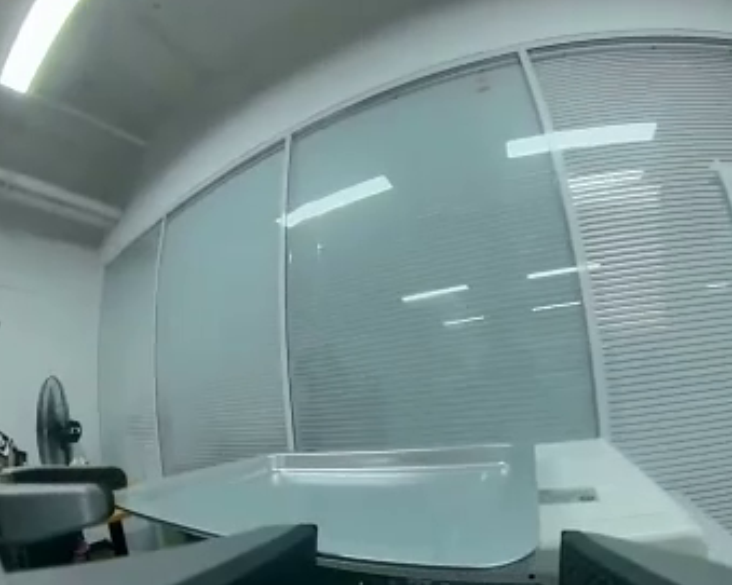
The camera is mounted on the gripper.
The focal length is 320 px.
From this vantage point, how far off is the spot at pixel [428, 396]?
I'd say 36.7 inches.

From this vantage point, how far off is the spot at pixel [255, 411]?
I'd say 50.5 inches.

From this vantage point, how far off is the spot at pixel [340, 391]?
I'd say 43.2 inches.

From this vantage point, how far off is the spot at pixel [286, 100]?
I'd say 67.8 inches.

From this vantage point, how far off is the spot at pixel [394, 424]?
I'd say 38.1 inches.

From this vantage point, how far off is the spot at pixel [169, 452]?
I'd say 62.0 inches.

